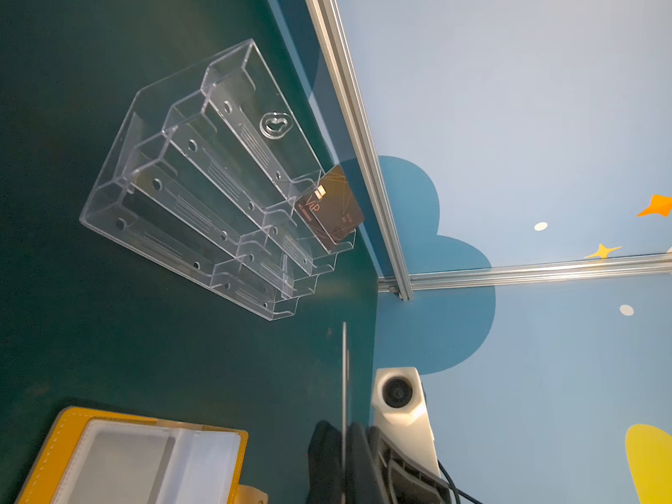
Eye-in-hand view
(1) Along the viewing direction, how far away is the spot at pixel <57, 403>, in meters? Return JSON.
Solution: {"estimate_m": 0.143}
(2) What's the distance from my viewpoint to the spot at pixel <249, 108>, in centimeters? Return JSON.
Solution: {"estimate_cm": 19.7}
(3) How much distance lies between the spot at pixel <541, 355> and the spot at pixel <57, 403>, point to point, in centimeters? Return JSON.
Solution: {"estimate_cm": 82.8}
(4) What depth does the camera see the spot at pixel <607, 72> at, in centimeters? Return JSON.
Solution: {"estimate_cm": 40.8}
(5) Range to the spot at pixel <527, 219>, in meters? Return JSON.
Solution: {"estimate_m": 0.629}
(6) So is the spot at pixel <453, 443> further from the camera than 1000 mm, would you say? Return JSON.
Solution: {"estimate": false}
